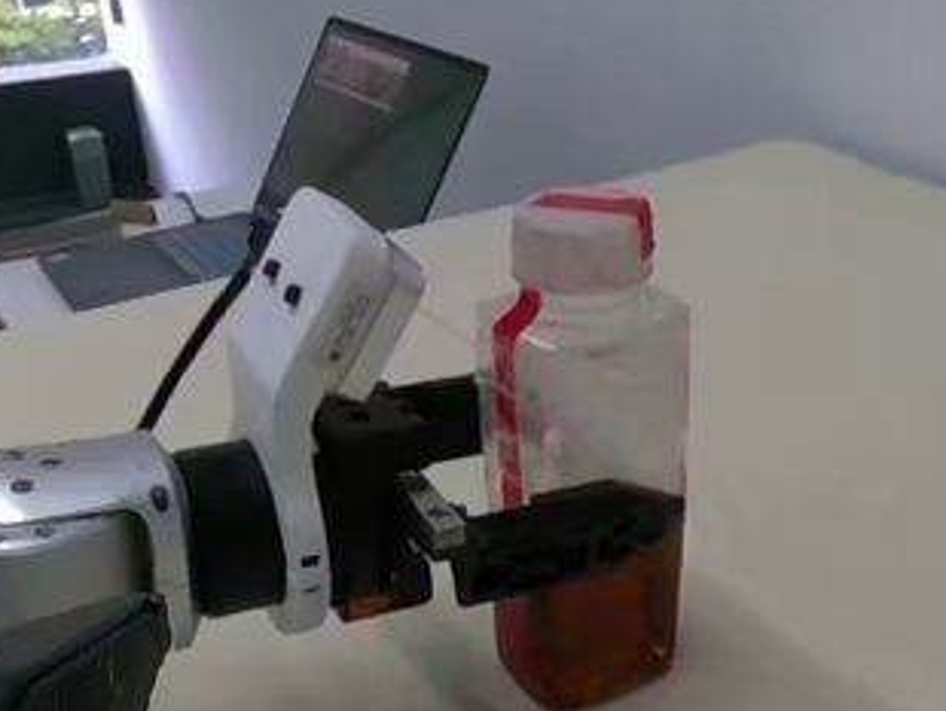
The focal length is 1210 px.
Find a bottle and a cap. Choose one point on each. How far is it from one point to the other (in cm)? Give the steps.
Bottle: pixel (584, 352), depth ≈ 32.8 cm
Cap: pixel (584, 242), depth ≈ 31.5 cm
Gap across the image ≈ 2.7 cm
Depth gap = 32.8 − 31.5 = 1.3 cm
Total distance = √(gap across the image² + depth gap²) = √(2.7² + 1.3²) = 3.0 cm
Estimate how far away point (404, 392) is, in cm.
35.0
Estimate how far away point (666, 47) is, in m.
0.903
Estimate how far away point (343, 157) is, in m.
0.952
